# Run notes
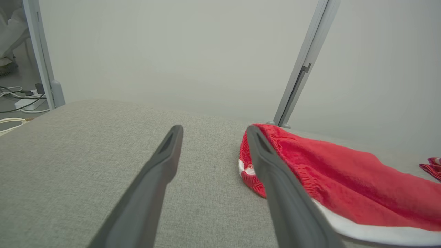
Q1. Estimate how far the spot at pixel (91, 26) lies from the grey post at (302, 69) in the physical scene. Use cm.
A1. about 83.0cm

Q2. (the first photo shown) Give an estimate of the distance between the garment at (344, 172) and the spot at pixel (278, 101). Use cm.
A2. about 51.5cm

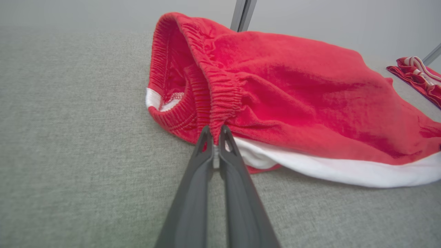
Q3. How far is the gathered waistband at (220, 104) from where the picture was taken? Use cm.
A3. about 10.5cm

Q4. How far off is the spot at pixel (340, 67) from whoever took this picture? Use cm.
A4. about 13.5cm

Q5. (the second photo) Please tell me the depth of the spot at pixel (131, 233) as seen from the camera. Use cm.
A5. about 8.8cm

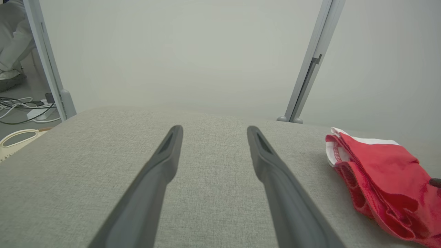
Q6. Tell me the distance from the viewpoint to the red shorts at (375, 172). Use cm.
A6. about 20.5cm

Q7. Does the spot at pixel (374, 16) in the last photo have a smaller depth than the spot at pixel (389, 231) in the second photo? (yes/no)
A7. no

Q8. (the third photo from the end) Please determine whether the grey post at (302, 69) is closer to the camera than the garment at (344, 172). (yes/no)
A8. no

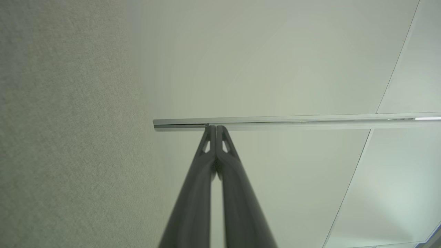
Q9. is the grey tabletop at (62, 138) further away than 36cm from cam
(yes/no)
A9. no

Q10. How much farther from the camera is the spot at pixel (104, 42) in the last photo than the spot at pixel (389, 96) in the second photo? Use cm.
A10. 10.3cm

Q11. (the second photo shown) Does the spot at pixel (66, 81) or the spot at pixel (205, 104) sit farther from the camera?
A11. the spot at pixel (66, 81)

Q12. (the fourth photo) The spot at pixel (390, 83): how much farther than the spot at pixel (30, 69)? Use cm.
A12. about 56.3cm

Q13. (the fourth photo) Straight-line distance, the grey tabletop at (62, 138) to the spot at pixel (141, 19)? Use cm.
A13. about 56.9cm

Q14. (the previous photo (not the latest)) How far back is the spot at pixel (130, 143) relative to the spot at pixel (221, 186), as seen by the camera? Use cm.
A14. about 6.4cm

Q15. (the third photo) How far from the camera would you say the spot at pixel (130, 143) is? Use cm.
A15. about 28.8cm

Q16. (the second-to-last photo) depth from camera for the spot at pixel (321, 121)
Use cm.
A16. about 73.7cm

